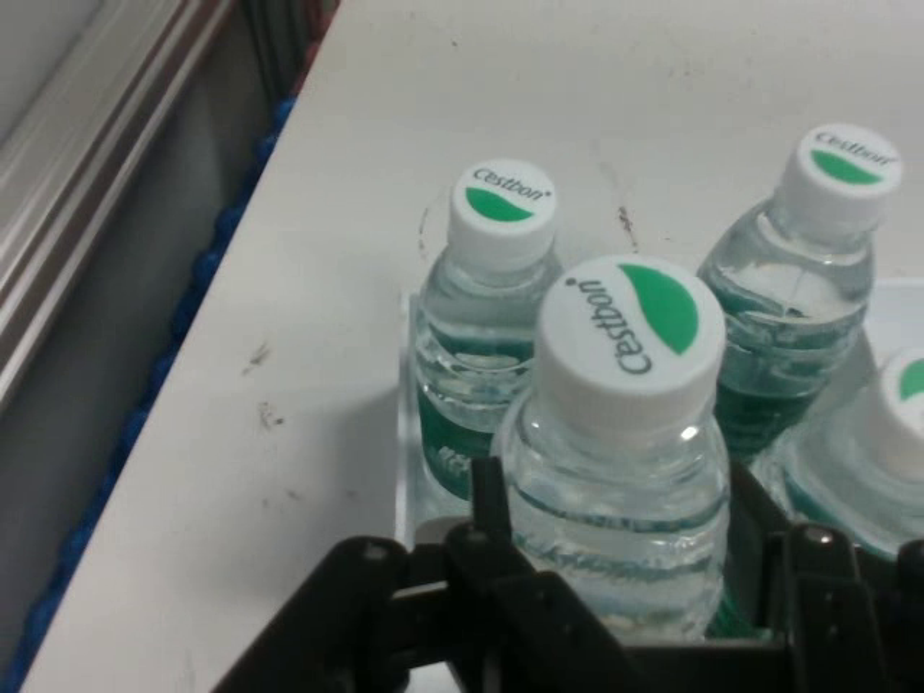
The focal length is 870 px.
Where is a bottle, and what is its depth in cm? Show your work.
Location: (787, 273)
Endpoints: (726, 234), (856, 335)
Apparent span = √((856 − 726)² + (335 − 234)²) = 165 px
True span ≈ 5.7 cm
Depth = focal length × true span / apparent span = 870 × 5.7 / 165 = 30.1 cm
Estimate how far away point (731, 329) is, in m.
0.308
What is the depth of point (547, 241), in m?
0.264
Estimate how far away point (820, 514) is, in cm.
25.4
